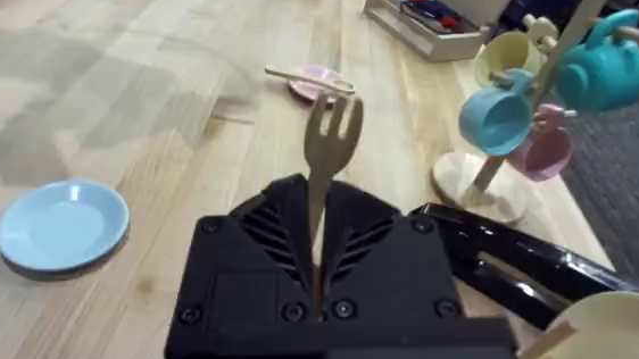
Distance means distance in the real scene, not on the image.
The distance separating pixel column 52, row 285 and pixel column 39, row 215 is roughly 5.9cm.
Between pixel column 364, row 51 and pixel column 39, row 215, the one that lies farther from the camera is pixel column 364, row 51.
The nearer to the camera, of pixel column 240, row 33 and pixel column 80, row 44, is pixel column 80, row 44.
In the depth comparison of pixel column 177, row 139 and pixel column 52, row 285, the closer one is pixel column 52, row 285.
